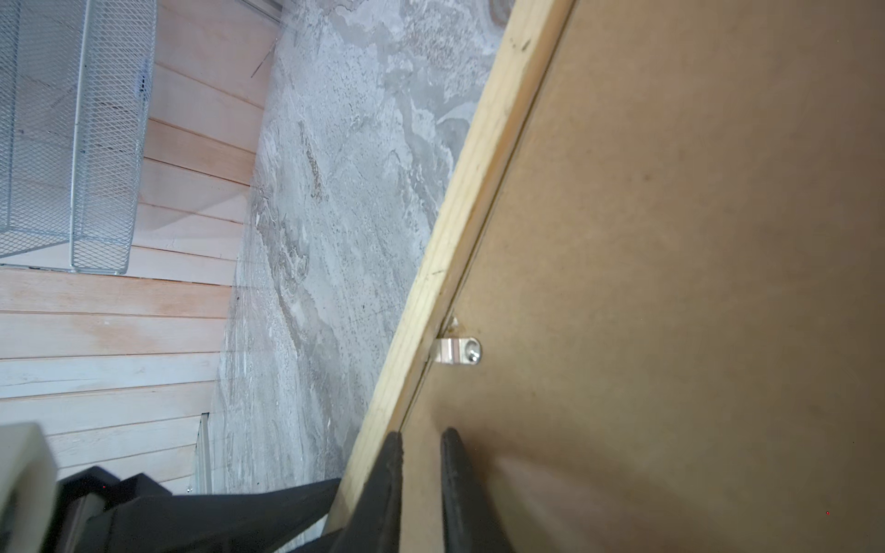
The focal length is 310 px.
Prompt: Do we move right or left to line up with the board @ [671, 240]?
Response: right

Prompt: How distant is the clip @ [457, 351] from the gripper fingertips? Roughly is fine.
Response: 3 centimeters

